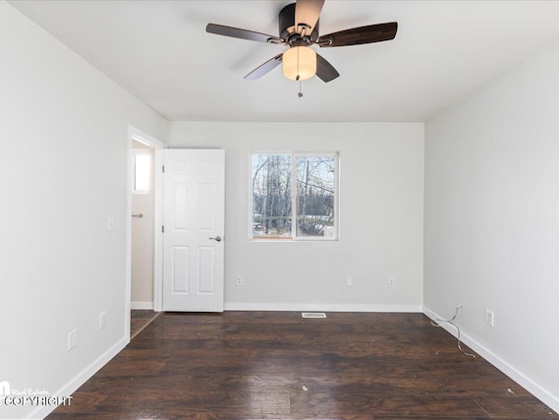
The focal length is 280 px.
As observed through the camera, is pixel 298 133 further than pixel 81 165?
Yes

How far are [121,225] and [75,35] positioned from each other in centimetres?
150

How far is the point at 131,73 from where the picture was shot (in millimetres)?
2340

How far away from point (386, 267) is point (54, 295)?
340 cm

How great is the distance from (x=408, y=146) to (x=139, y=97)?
321 cm

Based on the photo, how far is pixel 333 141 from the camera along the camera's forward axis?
3.68 m

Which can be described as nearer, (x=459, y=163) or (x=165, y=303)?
(x=459, y=163)

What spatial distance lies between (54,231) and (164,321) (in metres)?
1.85

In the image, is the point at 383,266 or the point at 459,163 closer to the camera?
the point at 459,163

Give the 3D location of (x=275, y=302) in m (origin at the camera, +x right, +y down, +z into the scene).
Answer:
(-0.05, 1.20, 3.66)

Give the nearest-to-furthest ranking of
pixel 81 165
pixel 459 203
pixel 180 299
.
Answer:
pixel 81 165 < pixel 459 203 < pixel 180 299

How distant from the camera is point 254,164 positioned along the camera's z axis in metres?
3.79

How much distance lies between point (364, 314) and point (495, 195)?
1.99 meters

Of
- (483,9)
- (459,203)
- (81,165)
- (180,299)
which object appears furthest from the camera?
(180,299)

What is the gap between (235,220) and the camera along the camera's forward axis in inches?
145

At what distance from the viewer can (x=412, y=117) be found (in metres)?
3.46

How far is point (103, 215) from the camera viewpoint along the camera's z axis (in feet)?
7.75

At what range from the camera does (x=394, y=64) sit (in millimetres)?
2177

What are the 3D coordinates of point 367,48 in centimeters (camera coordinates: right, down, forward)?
(62, -113, 197)

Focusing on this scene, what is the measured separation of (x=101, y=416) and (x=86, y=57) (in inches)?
97.5

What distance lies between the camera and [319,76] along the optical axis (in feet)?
6.32

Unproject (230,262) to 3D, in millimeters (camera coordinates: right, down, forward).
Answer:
(-639, 679, 3665)

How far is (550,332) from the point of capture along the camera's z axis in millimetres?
1913
